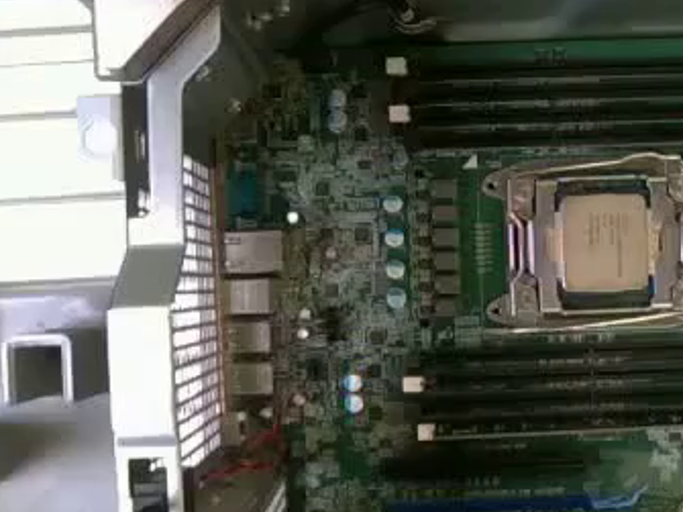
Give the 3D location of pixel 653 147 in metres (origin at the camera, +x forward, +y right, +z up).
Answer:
(0.349, 0.138, 0.048)

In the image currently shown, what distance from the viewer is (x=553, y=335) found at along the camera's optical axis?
349mm

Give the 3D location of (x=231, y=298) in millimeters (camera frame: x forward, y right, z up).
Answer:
(333, -45, -18)

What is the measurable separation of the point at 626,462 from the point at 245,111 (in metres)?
0.227

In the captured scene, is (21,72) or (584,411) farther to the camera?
(21,72)

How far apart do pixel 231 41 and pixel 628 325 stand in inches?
8.19

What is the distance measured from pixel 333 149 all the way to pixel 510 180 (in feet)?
0.261

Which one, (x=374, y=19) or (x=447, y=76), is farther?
(x=447, y=76)

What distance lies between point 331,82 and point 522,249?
113mm

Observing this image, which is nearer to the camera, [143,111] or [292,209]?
[143,111]

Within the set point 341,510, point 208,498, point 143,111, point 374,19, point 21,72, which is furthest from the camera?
point 21,72

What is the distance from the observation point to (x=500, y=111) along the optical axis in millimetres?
354

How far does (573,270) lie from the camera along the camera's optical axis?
1.128 feet

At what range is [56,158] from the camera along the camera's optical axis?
39.2cm

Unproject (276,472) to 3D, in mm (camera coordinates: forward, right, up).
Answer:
(329, -27, -89)

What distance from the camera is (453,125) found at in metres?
0.355

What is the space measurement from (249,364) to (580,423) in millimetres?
146

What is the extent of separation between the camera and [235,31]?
0.254m

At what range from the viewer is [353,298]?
1.174 ft

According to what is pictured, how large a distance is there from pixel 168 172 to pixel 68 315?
181 mm

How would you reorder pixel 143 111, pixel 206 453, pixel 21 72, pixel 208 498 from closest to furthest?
1. pixel 143 111
2. pixel 208 498
3. pixel 206 453
4. pixel 21 72

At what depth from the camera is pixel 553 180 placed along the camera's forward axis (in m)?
0.348

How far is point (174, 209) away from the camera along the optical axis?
22.8cm
